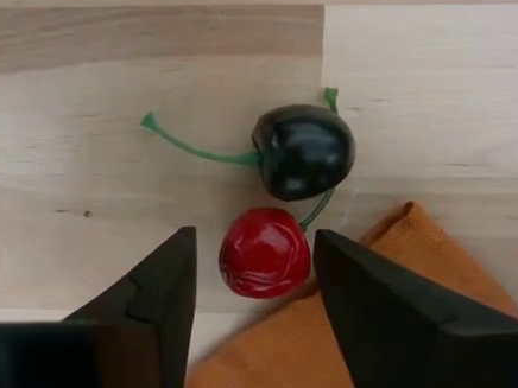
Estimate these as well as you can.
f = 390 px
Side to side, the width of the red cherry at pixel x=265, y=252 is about 24 mm.
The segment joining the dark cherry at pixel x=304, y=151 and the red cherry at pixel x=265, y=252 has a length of 28 mm.
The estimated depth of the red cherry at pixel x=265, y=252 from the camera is 100 mm.
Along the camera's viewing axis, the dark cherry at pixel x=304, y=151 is 93 mm out.
